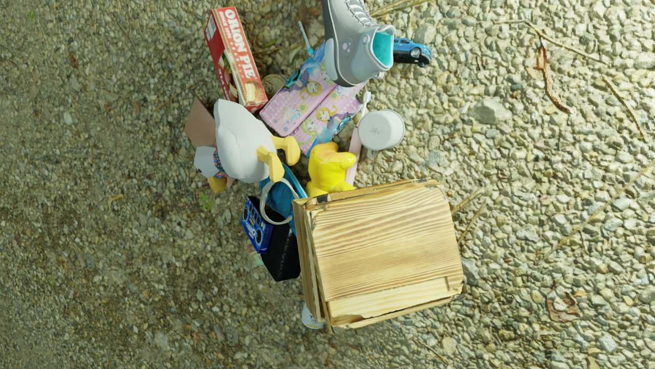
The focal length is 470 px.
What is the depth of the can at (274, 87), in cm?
109.7
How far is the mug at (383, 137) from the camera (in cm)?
98.5
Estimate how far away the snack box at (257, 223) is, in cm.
116.5
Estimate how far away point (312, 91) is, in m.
1.017
